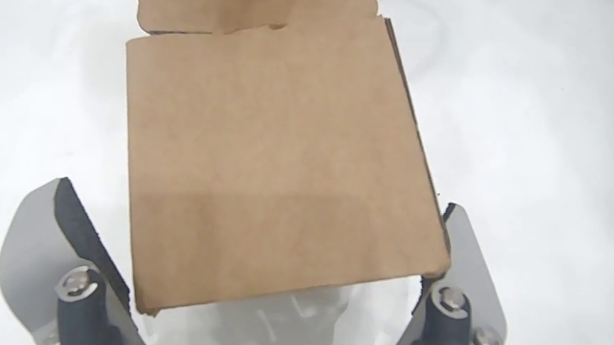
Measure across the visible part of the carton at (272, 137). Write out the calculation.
Real size ~ 8.3 cm
Opposite edges: (128, 156), (415, 119)
Size in the image = sqrt((415 - 128)**2 + (156 - 119)**2) = 289 px
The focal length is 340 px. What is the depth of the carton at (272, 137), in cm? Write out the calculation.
Depth = focal length * real size / size in the image = 340 * 8.3 / 289 = 9.8 cm
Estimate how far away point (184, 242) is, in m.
0.084
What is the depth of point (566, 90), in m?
0.192
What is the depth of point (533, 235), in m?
0.168
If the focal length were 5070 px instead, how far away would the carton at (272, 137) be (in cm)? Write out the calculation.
Depth = focal length * real size / size in the image = 5070 * 8.3 / 289 = 145.6 cm
